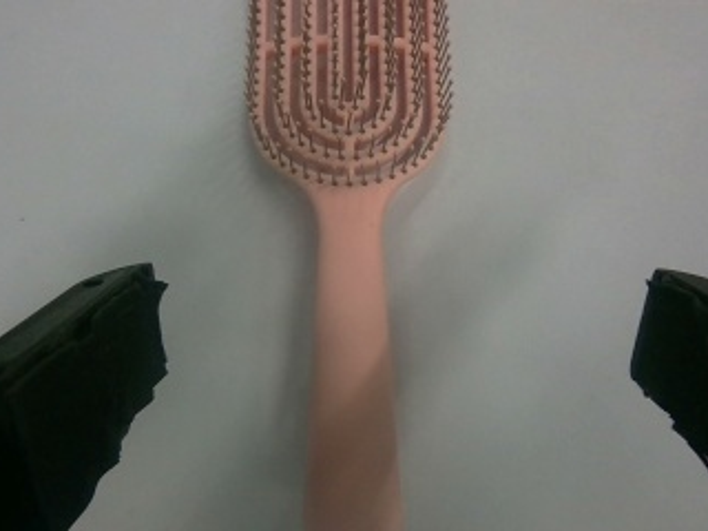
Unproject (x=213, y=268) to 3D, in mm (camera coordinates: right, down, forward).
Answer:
(-50, 1, 172)

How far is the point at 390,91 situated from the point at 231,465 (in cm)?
14.1

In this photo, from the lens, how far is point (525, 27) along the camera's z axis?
189 millimetres

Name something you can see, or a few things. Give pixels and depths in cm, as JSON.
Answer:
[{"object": "hairbrush", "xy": [352, 255], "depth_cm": 15.4}]

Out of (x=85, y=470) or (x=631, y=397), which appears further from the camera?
(x=631, y=397)

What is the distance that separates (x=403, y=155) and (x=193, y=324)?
3.69 inches

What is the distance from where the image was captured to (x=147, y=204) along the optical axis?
0.572ft

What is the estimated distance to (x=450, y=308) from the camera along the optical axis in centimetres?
17.3

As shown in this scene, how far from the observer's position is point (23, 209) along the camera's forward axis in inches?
6.79

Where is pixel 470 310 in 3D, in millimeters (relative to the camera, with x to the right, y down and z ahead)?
(42, 16, 173)

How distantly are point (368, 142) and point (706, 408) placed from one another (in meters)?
0.120

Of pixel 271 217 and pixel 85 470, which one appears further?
pixel 271 217

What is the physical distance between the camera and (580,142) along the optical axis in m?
0.183

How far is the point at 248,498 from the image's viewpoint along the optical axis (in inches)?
6.37

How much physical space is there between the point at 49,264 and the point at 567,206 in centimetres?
19.0

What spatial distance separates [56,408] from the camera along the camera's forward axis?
0.065m

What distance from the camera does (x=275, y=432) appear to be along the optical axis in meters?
0.165
